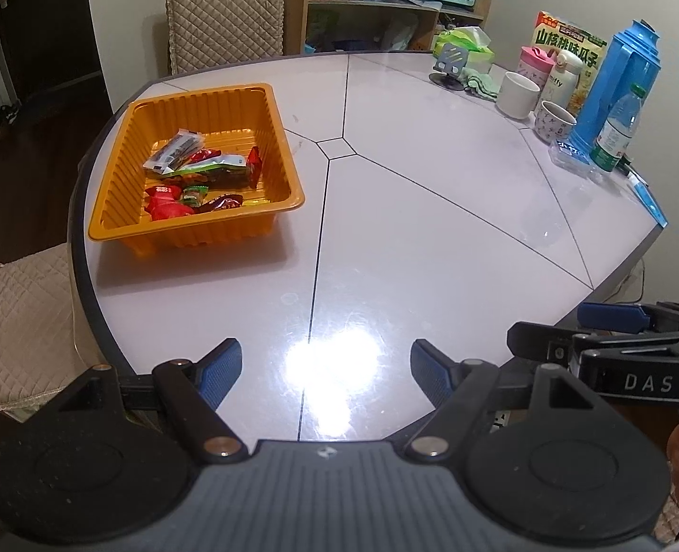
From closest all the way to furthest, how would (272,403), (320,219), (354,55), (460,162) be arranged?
(272,403) → (320,219) → (460,162) → (354,55)

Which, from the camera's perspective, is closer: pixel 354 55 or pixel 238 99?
pixel 238 99

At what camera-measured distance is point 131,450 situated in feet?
0.174

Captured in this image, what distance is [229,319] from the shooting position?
1.059ft

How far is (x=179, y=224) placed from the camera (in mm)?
291

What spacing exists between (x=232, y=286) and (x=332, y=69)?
0.558 m

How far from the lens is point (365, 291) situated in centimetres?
36.0

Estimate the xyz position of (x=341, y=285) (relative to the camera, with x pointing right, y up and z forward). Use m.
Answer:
(0.002, -0.010, 0.361)

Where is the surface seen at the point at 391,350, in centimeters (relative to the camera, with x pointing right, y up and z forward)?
(4.9, -7.1, 32.6)

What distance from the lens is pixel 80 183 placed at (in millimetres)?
395

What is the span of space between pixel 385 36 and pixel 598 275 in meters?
1.469

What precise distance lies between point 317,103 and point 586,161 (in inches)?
21.10

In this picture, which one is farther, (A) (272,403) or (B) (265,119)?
(B) (265,119)

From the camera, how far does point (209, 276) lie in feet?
1.133

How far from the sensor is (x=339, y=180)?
450 mm

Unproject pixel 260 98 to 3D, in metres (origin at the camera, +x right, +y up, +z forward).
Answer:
(-0.115, 0.258, 0.461)

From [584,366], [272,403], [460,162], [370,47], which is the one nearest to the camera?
[584,366]

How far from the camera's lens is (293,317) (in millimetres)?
333

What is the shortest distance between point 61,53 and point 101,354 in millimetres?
2995

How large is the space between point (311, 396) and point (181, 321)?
0.142 metres

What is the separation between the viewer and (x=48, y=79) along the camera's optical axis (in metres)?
1.794

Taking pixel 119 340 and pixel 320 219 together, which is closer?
pixel 119 340

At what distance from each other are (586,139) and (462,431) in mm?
819
